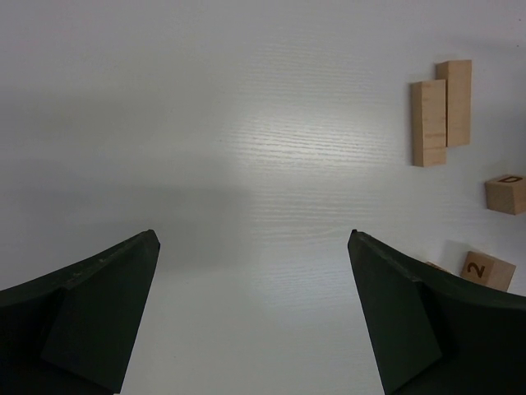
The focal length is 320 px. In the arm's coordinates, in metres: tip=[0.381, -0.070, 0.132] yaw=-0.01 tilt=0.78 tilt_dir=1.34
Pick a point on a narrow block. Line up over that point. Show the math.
Narrow block: pixel (505, 189)
Spot straight below the gripper: (225, 203)
Error right in the picture: about 0.265 m
Error up in the picture: about 0.008 m
Picture right, in the arm's axes = (cos(yaw), sin(yaw)) = (cos(-0.01), sin(-0.01)) = (1.000, -0.010)
Picture up, in the arm's axes = (-sin(yaw), cos(yaw)) = (0.010, 1.000)
Move = error right * picture right + error up * picture up = 0.265 * (1.000, -0.010) + 0.008 * (0.010, 1.000) = (0.265, 0.005) m
Goal = tip + move = (0.381, -0.070) + (0.265, 0.005) = (0.646, -0.065) m
Distance to move = sqrt(0.265^2 + 0.005^2) = 0.265 m
Lined up already (within 0.02 m)? 0.265 >= 0.02, so no
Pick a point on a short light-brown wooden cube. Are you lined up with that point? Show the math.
Short light-brown wooden cube: pixel (482, 269)
Spot straight below the gripper: (225, 203)
Error right in the picture: about 0.252 m
Error up in the picture: about -0.071 m
Picture right, in the arm's axes = (cos(yaw), sin(yaw)) = (cos(-0.01), sin(-0.01)) = (1.000, -0.010)
Picture up, in the arm's axes = (-sin(yaw), cos(yaw)) = (0.010, 1.000)
Move = error right * picture right + error up * picture up = 0.252 * (1.000, -0.010) + (-0.071) * (0.010, 1.000) = (0.251, -0.074) m
Goal = tip + move = (0.381, -0.070) + (0.251, -0.074) = (0.632, -0.144) m
Distance to move = sqrt(0.251^2 + (-0.074)^2) = 0.262 m
Lined up (within 0.02 m)? 0.262 >= 0.02, so no
